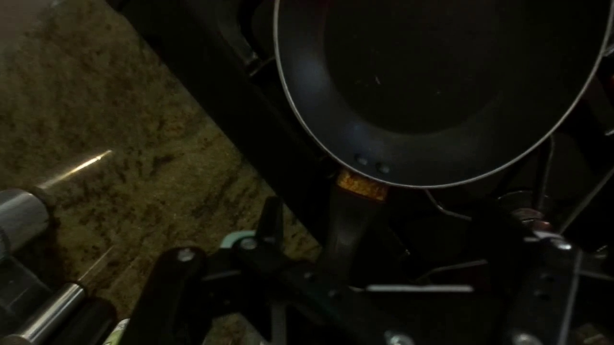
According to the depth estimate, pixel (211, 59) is 12 in from the camera.
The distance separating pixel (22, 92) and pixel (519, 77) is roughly 17 in.
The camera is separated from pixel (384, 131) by 11 in.
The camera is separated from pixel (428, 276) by 14 in.
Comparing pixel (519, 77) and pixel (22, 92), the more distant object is pixel (22, 92).
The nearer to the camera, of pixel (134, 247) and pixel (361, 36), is pixel (361, 36).
